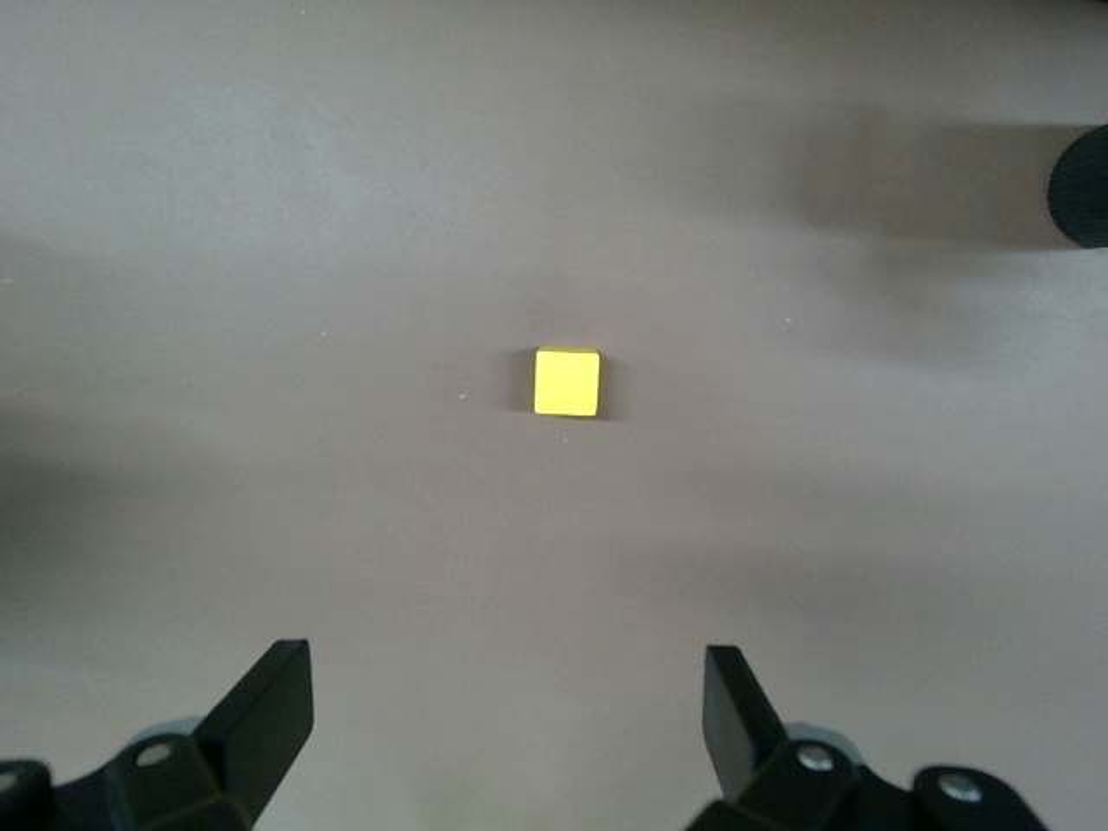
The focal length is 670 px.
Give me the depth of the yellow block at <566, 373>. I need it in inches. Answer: Looks like 21.1 inches.
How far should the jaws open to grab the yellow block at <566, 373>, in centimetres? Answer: 5.0 centimetres
